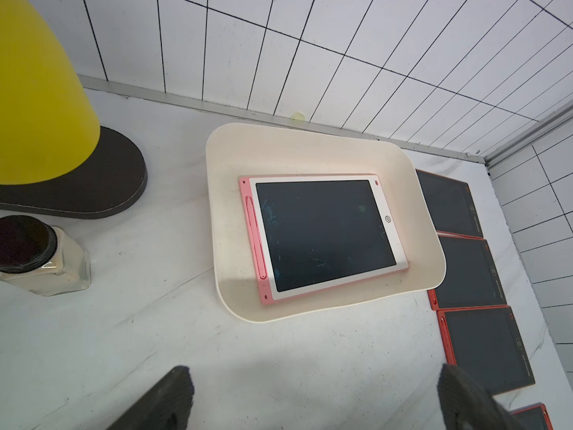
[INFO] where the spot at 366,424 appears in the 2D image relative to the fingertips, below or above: below
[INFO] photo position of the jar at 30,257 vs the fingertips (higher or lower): higher
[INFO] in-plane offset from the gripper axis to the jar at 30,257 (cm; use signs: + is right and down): -22.1, 2.6
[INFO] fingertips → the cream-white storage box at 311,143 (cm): 38.3
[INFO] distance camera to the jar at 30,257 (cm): 21.0
